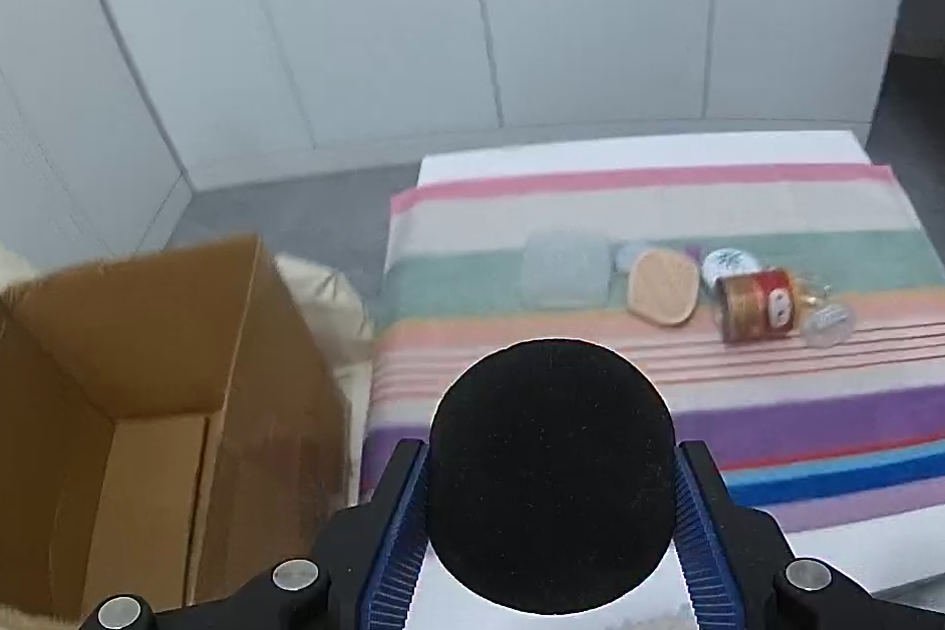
required jaw opening for the black foam ball located at (553, 436): 1.8 inches
depth order the cardboard box located at (140, 427) vs the striped cloth located at (882, 422) - farther: the cardboard box
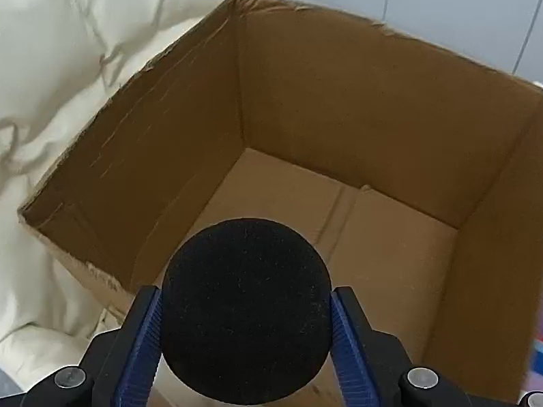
depth order the black foam ball located at (247, 333) vs the cardboard box located at (406, 157) - farther: the cardboard box
